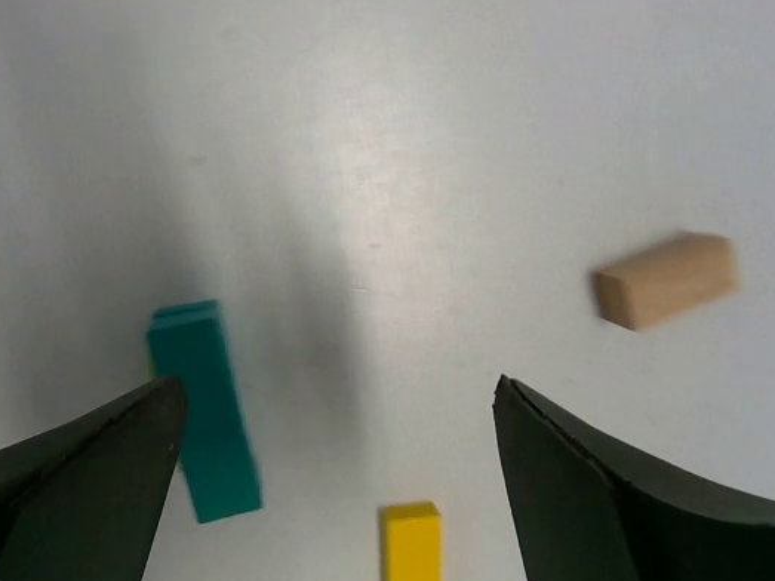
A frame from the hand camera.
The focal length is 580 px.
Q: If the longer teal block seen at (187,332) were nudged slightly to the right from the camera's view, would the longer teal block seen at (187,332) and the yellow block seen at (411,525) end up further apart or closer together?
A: closer together
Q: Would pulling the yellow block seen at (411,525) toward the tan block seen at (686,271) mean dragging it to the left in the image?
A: no
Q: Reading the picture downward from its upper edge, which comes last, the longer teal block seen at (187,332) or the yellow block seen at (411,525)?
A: the yellow block
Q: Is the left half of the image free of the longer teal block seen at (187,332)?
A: no
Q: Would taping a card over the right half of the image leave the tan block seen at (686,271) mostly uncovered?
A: no
